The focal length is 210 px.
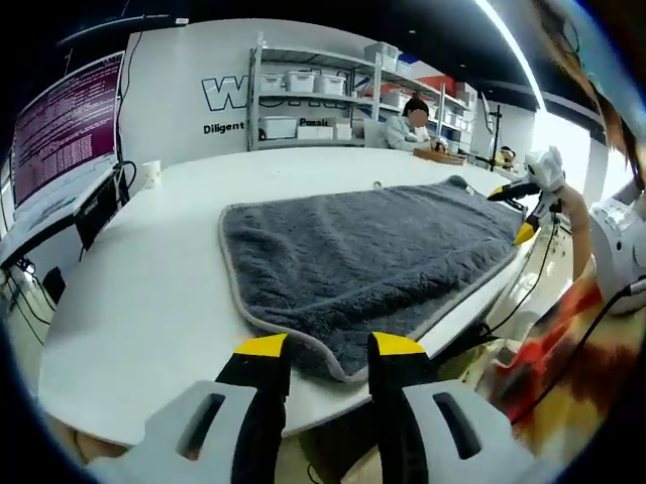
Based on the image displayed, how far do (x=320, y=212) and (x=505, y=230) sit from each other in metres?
0.388

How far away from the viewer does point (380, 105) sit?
7.861ft

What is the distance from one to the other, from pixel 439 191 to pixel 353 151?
27.85 inches

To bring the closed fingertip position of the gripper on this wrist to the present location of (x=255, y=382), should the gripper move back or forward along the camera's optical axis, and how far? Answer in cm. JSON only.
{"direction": "back", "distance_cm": 6.0}

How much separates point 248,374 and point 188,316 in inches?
4.93

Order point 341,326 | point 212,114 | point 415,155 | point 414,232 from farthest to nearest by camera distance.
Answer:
point 212,114, point 415,155, point 414,232, point 341,326

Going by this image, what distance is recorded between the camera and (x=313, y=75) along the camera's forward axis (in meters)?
1.795

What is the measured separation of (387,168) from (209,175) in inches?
24.12

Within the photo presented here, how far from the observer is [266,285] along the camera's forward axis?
0.625 feet

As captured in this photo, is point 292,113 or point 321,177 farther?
point 292,113

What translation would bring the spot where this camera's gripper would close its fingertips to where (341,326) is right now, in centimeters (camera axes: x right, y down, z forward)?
(1.4, 1.6, 3.4)

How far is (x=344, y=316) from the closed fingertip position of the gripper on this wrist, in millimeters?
43

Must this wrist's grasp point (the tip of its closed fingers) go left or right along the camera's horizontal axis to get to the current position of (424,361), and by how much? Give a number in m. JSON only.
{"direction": "right", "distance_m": 0.045}

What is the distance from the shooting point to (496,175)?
48.04 inches

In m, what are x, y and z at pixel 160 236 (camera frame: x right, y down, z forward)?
(-0.261, -0.008, 0.262)

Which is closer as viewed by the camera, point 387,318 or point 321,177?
point 387,318

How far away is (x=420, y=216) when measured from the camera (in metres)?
0.354

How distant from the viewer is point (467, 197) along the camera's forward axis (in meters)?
0.502

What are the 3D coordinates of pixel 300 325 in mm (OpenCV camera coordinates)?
(-20, 64, 153)

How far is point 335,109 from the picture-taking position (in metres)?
2.732

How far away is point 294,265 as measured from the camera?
0.221m

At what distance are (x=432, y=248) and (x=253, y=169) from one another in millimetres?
582

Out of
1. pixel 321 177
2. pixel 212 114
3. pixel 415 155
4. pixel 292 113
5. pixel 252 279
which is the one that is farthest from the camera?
pixel 292 113

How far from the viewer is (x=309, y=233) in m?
0.280

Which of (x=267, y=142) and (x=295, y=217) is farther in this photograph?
(x=267, y=142)

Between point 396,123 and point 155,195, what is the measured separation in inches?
71.74

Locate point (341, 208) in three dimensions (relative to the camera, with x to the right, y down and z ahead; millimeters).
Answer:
(25, -57, 363)
